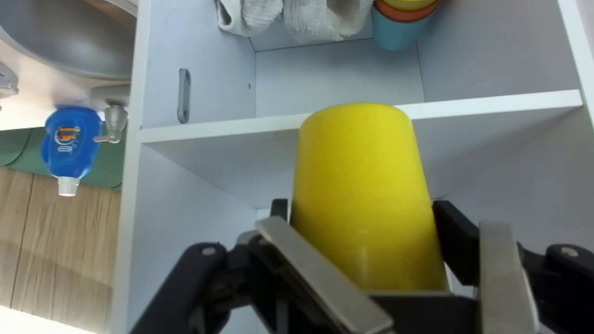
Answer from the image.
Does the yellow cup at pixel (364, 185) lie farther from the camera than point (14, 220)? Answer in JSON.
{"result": false}

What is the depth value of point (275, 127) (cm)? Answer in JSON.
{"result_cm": 19.5}

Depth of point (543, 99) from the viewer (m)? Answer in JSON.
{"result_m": 0.179}

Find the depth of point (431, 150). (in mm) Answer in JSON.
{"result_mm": 238}

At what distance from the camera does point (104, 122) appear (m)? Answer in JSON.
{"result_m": 0.540}

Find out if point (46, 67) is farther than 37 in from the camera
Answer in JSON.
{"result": false}

